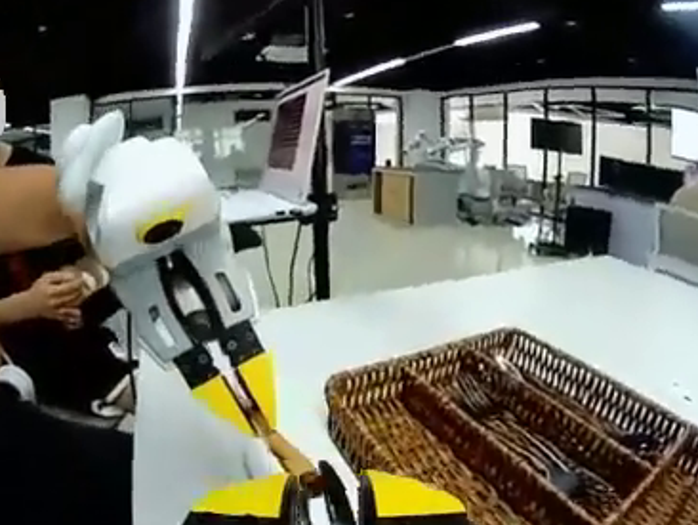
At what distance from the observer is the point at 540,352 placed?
416 mm

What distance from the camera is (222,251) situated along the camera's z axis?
237mm

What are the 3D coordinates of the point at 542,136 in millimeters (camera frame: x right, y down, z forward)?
(2039, -1346, 3755)

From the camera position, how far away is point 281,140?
2.762ft

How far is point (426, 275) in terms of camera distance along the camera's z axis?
130.23 inches

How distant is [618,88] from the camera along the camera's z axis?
13.875 feet

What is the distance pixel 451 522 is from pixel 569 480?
27.5cm

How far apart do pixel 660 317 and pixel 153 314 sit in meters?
0.82

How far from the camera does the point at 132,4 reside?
9.341 ft

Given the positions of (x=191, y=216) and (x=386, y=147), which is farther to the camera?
(x=386, y=147)

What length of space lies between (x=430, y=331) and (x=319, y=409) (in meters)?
0.24

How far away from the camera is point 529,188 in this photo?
5.03 metres

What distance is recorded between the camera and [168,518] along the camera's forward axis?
0.777 feet

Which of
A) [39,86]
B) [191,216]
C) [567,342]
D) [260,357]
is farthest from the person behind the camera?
[39,86]

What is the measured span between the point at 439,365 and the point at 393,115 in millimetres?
5916

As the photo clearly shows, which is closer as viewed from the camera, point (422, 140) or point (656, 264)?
point (656, 264)

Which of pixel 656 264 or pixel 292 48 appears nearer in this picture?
pixel 656 264

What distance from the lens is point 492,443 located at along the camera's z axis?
0.27 meters

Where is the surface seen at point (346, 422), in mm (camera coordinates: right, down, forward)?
(-1, 128, 306)

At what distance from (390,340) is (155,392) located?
0.31 metres

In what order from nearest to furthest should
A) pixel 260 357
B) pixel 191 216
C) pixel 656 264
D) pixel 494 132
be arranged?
pixel 191 216 < pixel 260 357 < pixel 656 264 < pixel 494 132

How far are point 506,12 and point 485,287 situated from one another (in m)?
4.31

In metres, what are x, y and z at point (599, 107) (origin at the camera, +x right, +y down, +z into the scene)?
(3.530, -2.220, 4.565)
